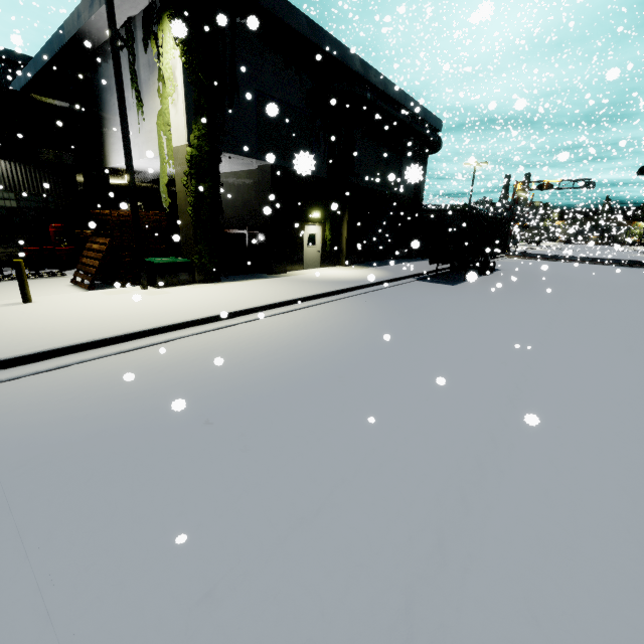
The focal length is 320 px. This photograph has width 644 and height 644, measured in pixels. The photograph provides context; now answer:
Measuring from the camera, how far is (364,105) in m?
16.6

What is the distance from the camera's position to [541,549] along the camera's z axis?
2732 mm

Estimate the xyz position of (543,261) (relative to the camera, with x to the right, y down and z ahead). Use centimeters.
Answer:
(2323, -637, 3372)

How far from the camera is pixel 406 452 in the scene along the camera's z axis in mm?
3871

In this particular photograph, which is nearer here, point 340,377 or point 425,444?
point 425,444

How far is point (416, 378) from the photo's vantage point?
19.1 feet

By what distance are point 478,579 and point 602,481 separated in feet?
7.04

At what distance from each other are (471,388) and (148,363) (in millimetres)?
5832

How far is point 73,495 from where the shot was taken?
3.10 m

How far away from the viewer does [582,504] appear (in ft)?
10.6

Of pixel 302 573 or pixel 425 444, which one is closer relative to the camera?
pixel 302 573

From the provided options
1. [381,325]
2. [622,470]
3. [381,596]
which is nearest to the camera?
[381,596]

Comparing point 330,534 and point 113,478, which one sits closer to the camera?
point 330,534

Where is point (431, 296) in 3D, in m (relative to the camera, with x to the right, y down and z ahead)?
(4.52, -1.06, 13.32)

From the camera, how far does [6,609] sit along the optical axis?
2.19 metres

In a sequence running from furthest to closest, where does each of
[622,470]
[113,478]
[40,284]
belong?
[40,284], [622,470], [113,478]

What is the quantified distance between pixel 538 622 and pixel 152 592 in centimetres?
273

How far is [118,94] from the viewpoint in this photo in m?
9.58

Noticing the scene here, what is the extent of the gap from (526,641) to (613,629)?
2.14ft

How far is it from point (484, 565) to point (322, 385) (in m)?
3.25

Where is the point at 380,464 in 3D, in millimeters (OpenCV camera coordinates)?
(669, 1619, 3662)

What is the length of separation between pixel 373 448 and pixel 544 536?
5.75ft

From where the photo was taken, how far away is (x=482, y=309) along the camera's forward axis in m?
11.4
